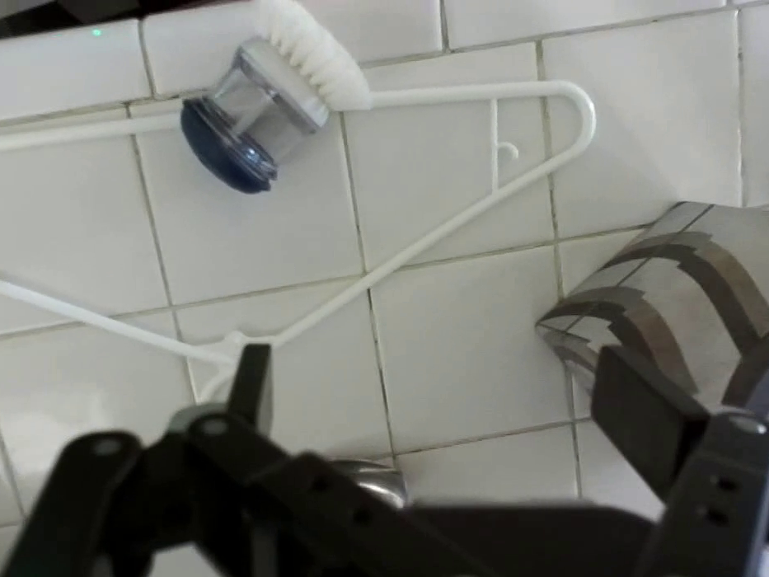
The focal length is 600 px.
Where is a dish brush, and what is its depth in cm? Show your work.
Location: (262, 115)
Endpoints: (200, 161), (331, 35)
Span in pixels = sqrt((331 - 200)^2 + (161 - 35)^2) = 182 px
Actual span ≈ 8.1 cm
Depth = focal length * actual span / span in pixels = 600 * 8.1 / 182 = 26.7 cm
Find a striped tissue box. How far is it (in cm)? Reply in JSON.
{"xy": [691, 288], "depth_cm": 27.8}
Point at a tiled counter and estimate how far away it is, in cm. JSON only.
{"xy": [469, 330], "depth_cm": 35.7}
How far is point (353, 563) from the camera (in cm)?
7.7
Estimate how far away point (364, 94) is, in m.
0.28
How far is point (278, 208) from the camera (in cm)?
33.5
